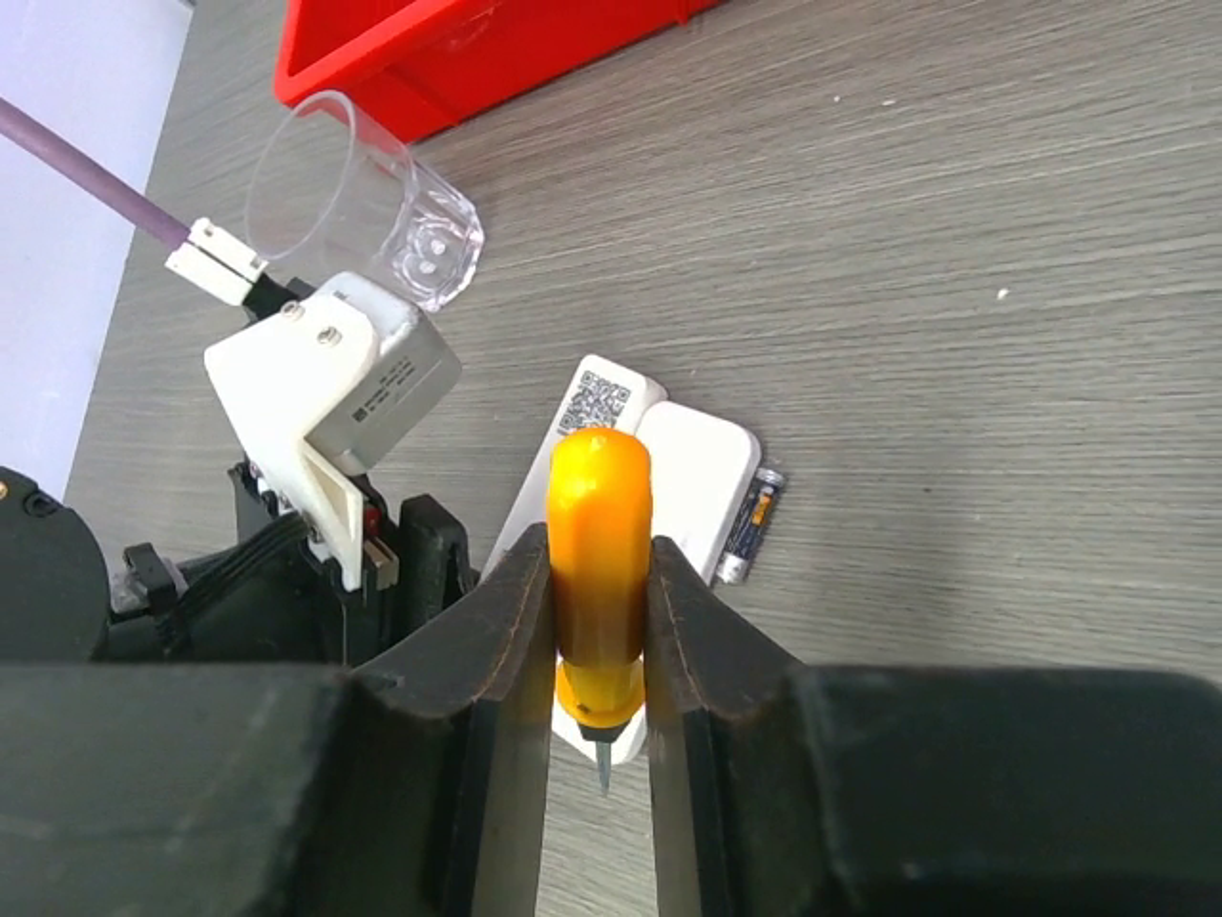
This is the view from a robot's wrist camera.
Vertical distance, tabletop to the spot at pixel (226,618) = 13.9 centimetres
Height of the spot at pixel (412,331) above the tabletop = 13.9 centimetres
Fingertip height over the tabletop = 12.7 centimetres
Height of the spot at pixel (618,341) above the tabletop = 0.0 centimetres
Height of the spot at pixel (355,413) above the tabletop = 14.3 centimetres
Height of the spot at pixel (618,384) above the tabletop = 1.7 centimetres
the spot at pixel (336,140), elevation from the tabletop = 6.9 centimetres
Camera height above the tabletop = 24.8 centimetres
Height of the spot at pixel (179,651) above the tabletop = 14.9 centimetres
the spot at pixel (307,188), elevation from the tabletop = 6.7 centimetres
